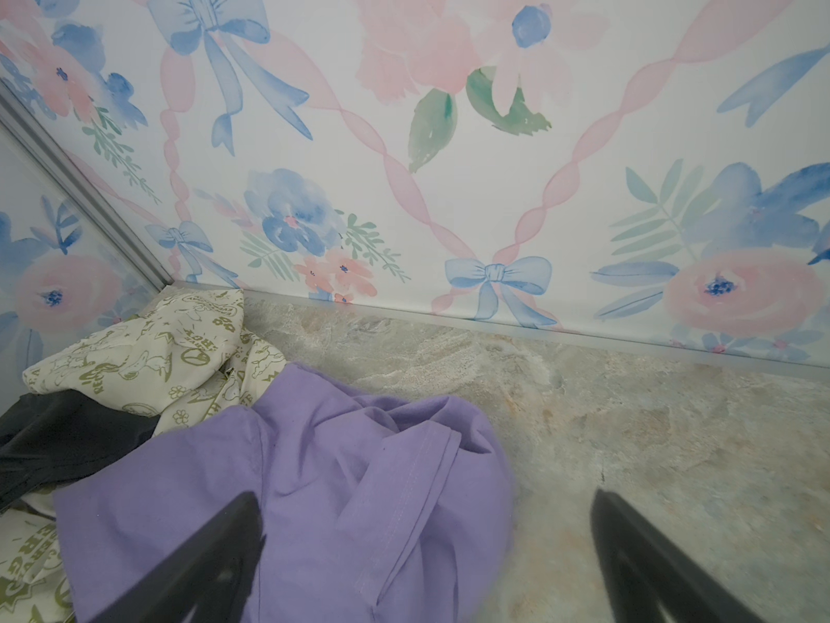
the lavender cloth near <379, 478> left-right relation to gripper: Left.
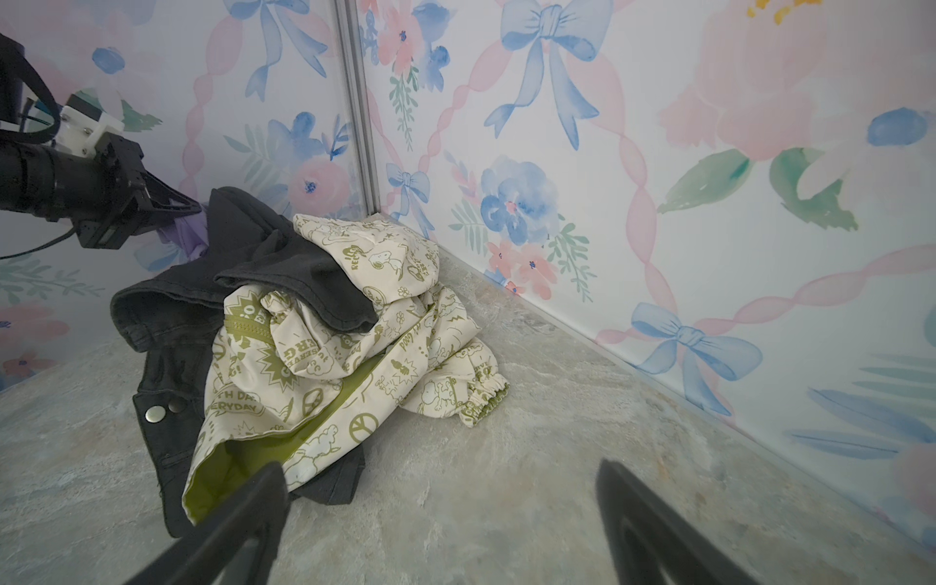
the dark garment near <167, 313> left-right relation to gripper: Left.
